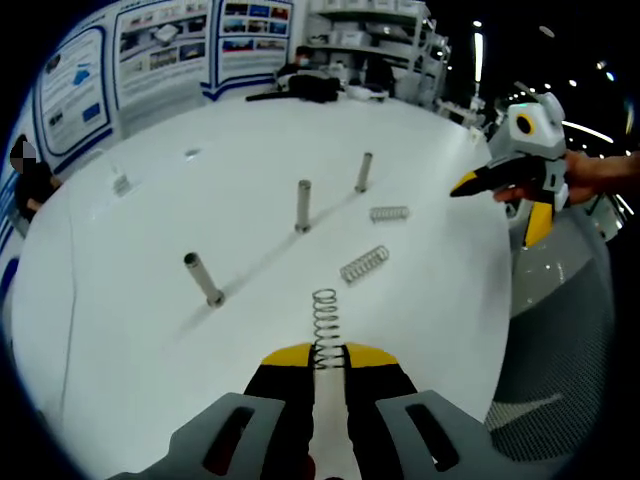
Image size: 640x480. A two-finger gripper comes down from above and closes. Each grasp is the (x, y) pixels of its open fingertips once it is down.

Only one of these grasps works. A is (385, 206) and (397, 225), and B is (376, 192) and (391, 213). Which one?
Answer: A

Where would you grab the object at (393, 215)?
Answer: [[377, 201], [398, 232]]

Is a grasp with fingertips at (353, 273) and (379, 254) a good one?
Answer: No

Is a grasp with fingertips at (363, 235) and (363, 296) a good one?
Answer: No

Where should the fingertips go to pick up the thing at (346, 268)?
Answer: [[353, 252], [377, 277]]

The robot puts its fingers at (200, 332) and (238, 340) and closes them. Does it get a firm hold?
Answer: No

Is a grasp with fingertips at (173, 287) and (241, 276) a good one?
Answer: Yes

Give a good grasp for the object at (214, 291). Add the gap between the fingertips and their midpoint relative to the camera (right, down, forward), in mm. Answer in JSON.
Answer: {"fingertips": [[188, 278], [225, 284]], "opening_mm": 34, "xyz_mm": [-90, 28, 143]}

